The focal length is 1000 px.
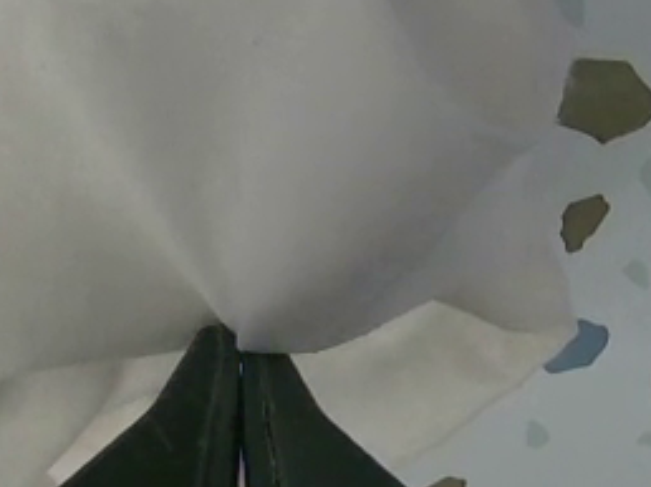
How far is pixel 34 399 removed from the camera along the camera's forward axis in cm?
14.8

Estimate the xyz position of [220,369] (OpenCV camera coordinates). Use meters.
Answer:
(-0.013, 0.015, 0.120)

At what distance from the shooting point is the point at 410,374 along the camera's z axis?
0.589 feet

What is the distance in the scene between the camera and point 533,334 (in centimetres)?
18.8

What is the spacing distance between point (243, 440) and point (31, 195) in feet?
0.151

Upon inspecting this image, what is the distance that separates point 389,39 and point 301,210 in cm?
2.5

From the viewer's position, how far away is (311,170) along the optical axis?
0.130 metres

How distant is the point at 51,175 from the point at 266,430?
46 mm

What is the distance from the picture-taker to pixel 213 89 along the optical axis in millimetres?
124

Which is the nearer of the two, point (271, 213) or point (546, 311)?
point (271, 213)

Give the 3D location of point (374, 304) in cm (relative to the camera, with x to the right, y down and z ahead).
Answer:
(0.7, 0.9, 14.6)

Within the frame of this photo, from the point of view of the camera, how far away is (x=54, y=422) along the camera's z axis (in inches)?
5.99

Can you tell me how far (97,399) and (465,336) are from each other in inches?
2.63

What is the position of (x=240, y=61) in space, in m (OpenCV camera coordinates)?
(-0.011, -0.023, 0.123)

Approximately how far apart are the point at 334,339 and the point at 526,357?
53mm

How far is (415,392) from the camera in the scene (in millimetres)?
179

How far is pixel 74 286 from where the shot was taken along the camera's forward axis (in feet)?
0.434

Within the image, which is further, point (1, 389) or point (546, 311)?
point (546, 311)

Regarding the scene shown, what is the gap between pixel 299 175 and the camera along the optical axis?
0.130 meters

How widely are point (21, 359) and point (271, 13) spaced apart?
6.0 cm
